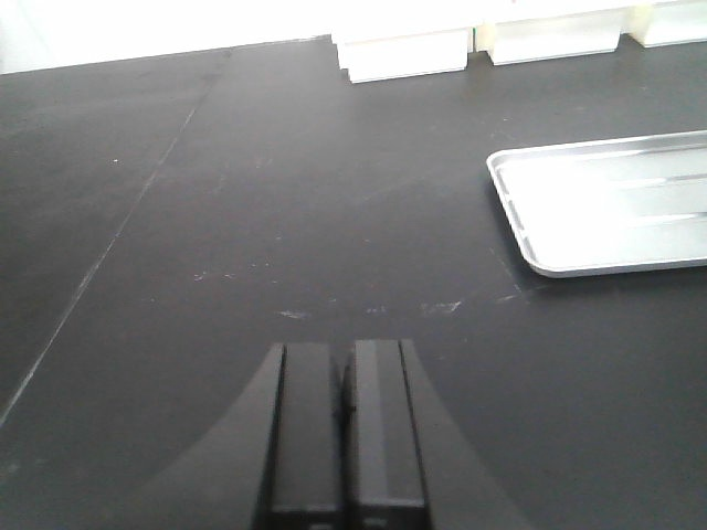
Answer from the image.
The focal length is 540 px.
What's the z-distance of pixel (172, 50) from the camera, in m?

0.796 meters

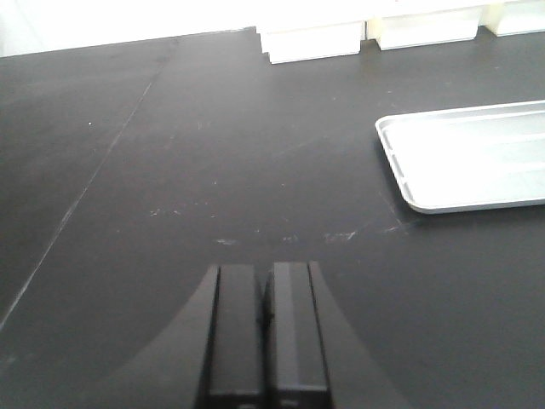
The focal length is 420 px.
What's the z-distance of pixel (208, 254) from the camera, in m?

0.315 meters

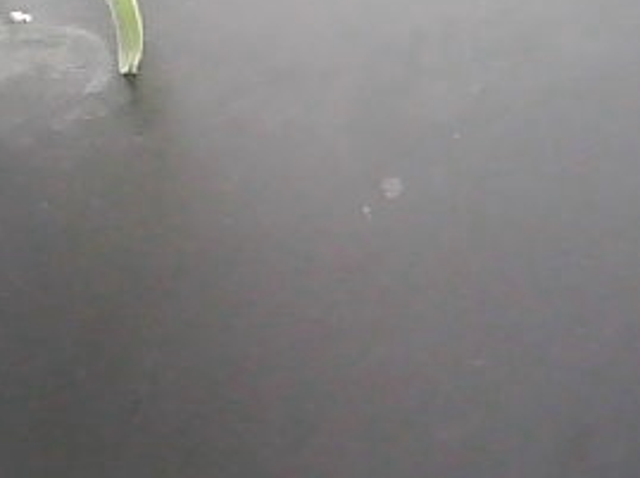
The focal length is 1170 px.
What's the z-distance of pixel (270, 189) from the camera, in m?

0.449 meters

